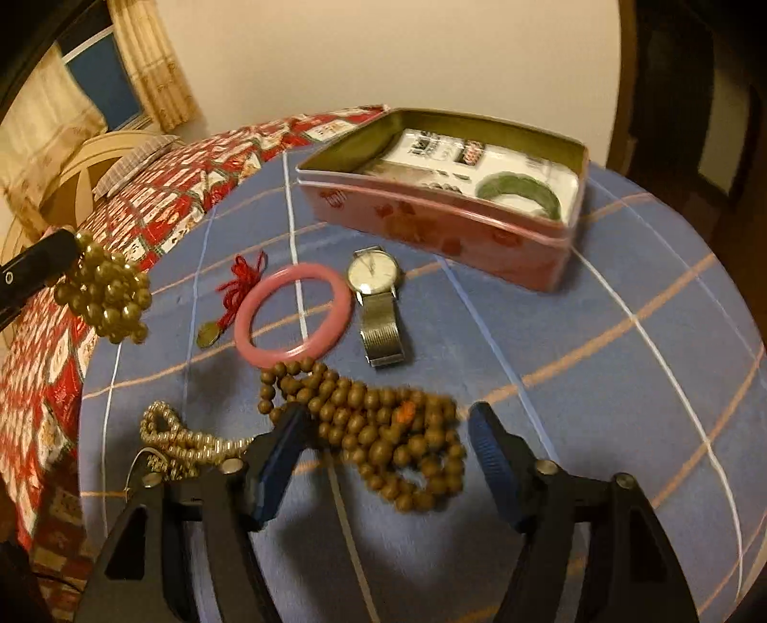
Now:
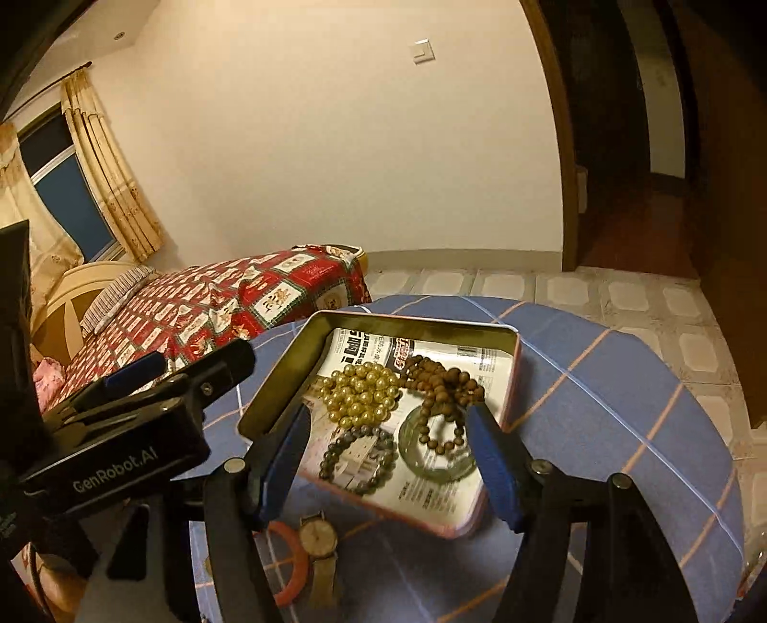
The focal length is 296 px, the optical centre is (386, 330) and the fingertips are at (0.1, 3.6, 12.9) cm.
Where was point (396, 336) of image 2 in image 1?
[468, 138]
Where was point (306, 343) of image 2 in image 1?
[372, 137]
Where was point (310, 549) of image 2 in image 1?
[360, 284]
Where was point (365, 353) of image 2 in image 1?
[434, 149]
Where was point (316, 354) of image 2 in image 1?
[382, 146]
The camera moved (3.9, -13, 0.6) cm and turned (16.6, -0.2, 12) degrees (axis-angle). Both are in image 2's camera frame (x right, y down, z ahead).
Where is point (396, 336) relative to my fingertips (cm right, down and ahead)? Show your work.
Same point in image 1: (468, 138)
Lens distortion: too large to triangulate
Estimated depth: about 27.6 cm
Right of the camera = (x - centre x) * depth / focal length = (396 - 386) * 27.6 / 296 = 0.9 cm
Down from the camera = (y - centre y) * depth / focal length = (336 - 330) * 27.6 / 296 = 0.6 cm
From the fingertips = (right, down, depth) - fingertips = (0.9, 0.6, 27.6) - (0.1, 3.6, 12.9) = (0.8, -3.0, 14.7) cm
Between the fingers? no
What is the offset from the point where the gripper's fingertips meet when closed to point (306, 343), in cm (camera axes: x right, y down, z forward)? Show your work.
Same point in image 1: (372, 137)
Lens distortion: too large to triangulate
Estimated depth: about 28.7 cm
Right of the camera: about -8.0 cm
Down from the camera: about 1.3 cm
From the fingertips = (right, down, depth) - fingertips = (-8.0, 1.3, 28.7) - (0.1, 3.6, 12.9) = (-8.1, -2.3, 15.8) cm
Between the fingers? no
